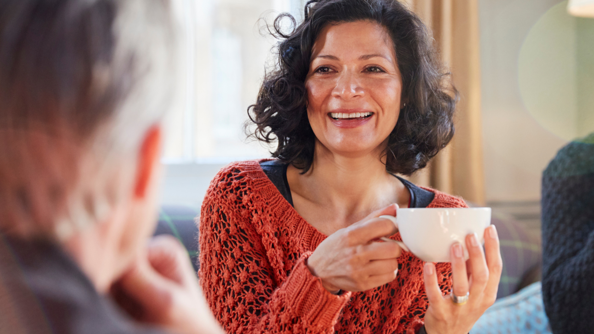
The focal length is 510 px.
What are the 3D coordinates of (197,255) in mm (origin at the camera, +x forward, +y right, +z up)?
(1142, -220, -197)

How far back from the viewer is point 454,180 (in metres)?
1.75

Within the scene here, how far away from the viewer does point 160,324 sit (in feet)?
0.72

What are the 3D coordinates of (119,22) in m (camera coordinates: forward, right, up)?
(0.21, -0.07, 0.06)

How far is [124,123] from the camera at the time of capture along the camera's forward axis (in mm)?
207

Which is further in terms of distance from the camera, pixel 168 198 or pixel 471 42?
pixel 471 42

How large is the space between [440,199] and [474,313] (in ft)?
0.97

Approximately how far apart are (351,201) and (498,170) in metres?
1.26

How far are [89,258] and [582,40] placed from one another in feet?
6.43

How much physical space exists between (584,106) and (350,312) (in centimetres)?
138

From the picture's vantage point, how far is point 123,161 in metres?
0.21

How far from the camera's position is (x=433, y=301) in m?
0.59

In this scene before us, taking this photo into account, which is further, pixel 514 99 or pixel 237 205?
pixel 514 99

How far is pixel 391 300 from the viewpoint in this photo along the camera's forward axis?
809 millimetres

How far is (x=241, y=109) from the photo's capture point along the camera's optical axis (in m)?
1.75

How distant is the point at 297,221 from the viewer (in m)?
0.79

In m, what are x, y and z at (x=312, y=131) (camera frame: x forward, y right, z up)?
(0.88, 0.03, 0.06)

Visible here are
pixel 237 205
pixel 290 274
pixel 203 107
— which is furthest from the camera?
pixel 203 107

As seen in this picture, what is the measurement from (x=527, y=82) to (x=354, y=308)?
144 cm

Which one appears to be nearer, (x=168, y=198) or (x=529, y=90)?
(x=168, y=198)

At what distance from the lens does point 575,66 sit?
5.86 ft

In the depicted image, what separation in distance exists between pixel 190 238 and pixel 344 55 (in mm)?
593

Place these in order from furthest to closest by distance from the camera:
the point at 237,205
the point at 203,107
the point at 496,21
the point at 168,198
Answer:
the point at 496,21 > the point at 203,107 > the point at 168,198 > the point at 237,205
